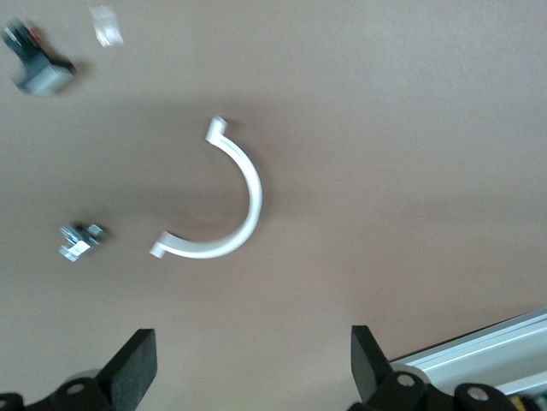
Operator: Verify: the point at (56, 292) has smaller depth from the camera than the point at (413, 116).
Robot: No.
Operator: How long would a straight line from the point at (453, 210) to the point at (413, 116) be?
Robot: 5.0 inches.
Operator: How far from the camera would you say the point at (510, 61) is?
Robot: 13.3 inches.
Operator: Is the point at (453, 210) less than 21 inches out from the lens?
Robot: Yes.
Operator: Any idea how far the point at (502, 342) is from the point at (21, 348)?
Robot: 28.5 inches.
